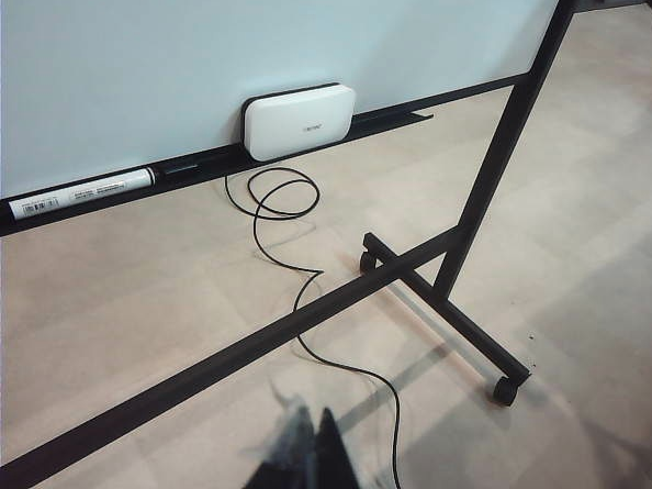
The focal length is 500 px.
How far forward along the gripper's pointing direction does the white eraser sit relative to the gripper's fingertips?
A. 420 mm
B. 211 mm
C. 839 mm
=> A.
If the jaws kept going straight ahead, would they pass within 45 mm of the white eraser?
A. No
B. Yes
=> A.
